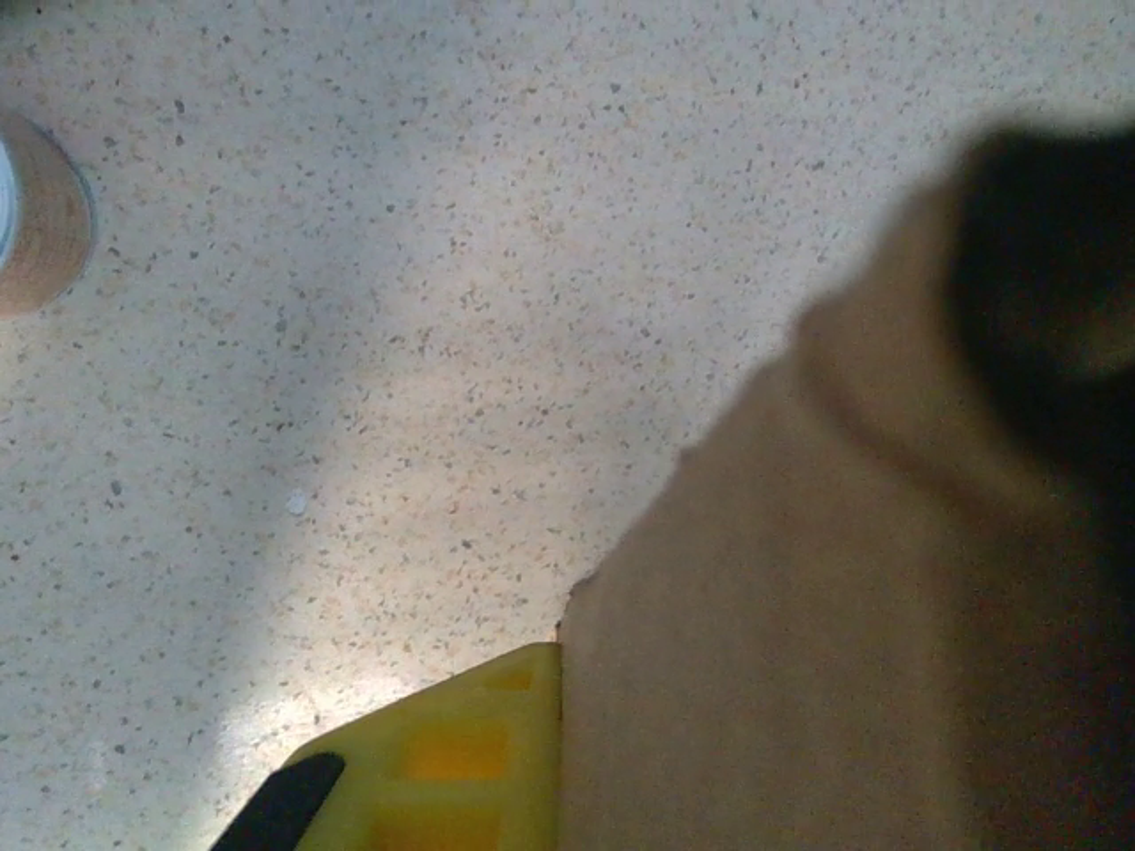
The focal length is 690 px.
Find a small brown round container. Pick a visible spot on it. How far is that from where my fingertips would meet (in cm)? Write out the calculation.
Where the fingertips would meet: at (576, 678), depth ~ 9.3 cm
Small brown round container: at (45, 199), depth ~ 20.3 cm
Ahead = object depth - fingertip depth = 20.3 - 9.3 = 11.0 cm
Right of the fingertips ~ -15.7 cm
Down from the fingertips ~ -10.1 cm
Distance = sqrt(ahead**2 + right**2 + down**2) = sqrt(11.0**2 + (-15.7)**2 + (-10.1)**2) = 21.7 cm
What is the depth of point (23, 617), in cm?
25.3
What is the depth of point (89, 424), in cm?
25.1
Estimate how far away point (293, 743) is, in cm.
29.1
